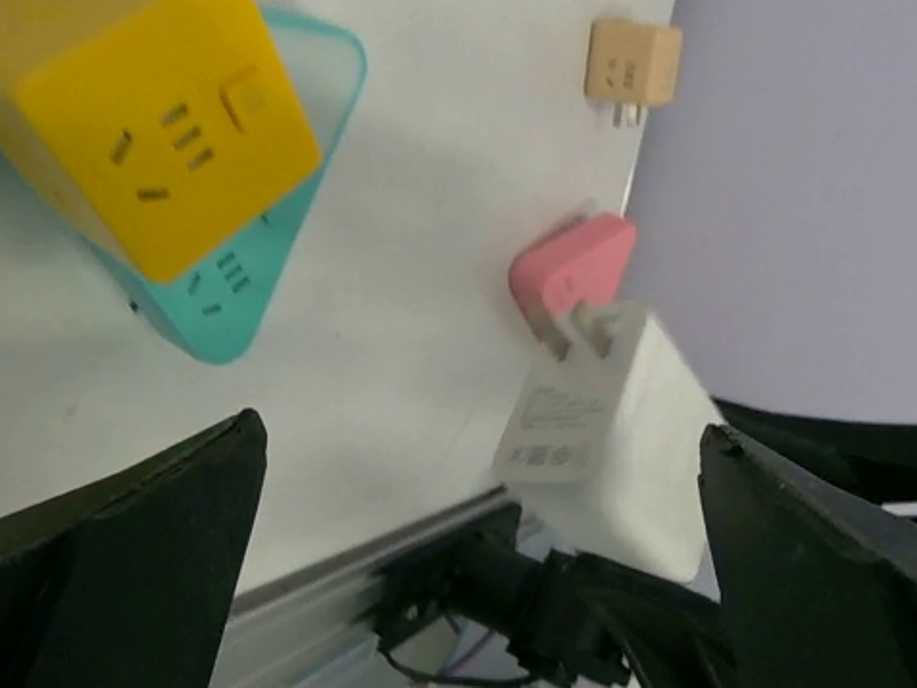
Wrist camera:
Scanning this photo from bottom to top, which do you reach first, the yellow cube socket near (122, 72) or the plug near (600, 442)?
the plug
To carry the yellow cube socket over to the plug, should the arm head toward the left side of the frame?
no
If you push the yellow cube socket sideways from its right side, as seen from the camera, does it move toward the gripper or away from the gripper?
away from the gripper
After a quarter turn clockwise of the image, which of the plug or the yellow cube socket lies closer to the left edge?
the plug
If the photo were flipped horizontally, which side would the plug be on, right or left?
left
